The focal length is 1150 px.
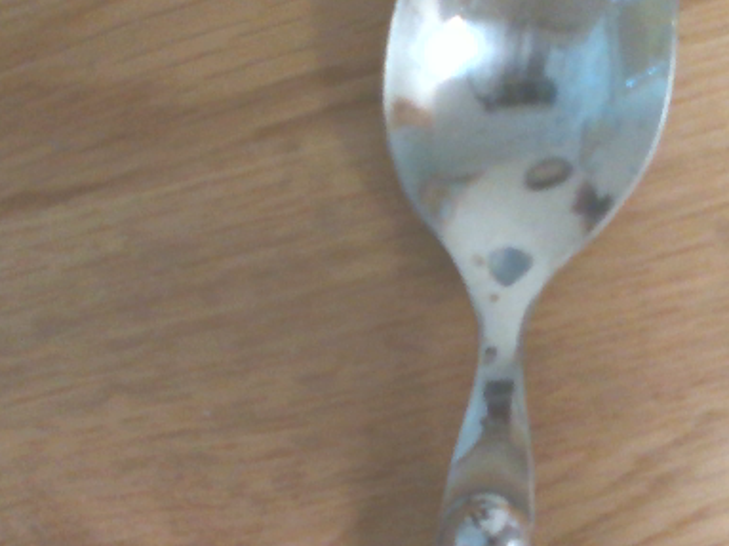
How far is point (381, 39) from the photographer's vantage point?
0.506 ft

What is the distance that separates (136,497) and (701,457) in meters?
0.076

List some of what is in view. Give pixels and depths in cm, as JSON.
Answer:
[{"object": "spoon", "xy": [530, 82], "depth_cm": 14.3}]

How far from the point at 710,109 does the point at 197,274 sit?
72 mm

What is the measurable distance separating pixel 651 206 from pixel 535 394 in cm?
3.0

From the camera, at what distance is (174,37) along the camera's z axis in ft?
0.501

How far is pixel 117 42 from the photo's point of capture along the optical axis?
0.152 m

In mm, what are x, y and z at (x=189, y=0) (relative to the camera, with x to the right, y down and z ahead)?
(-23, -36, 153)

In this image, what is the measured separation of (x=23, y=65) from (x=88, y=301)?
0.106 feet

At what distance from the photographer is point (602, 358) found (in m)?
0.156

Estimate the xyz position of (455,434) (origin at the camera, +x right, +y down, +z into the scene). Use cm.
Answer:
(1.2, 2.2, 15.6)

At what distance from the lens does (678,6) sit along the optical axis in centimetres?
15.7

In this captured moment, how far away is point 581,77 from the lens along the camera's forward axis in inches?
5.59

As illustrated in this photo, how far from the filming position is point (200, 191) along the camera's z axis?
15.3 cm

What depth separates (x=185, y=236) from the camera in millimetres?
153
